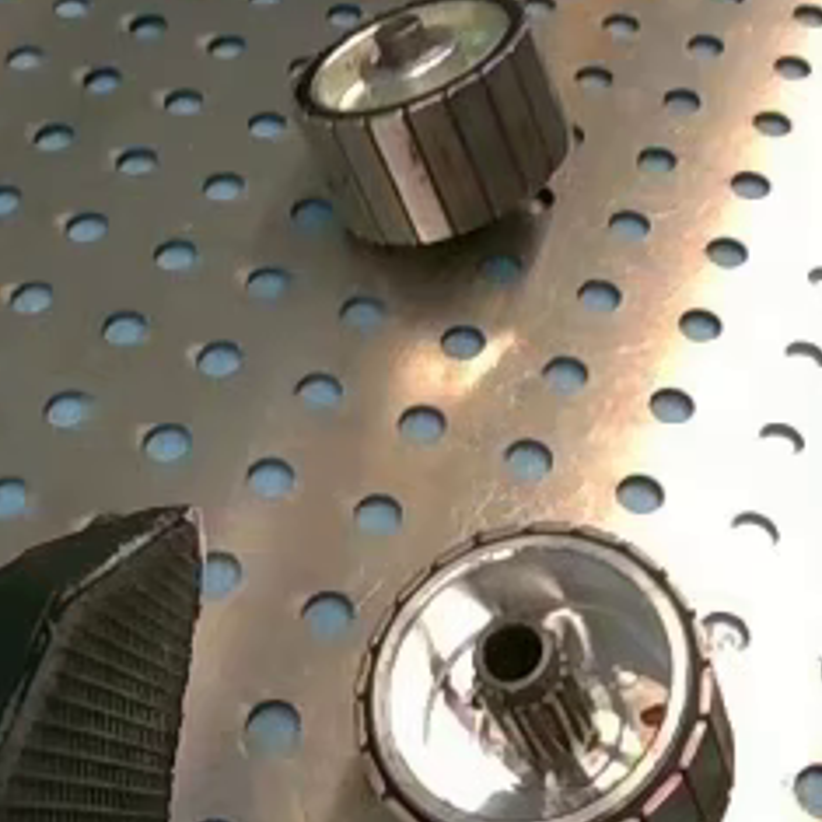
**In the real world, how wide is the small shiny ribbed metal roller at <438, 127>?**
3.3 centimetres

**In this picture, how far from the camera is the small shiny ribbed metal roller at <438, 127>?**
18.3 centimetres

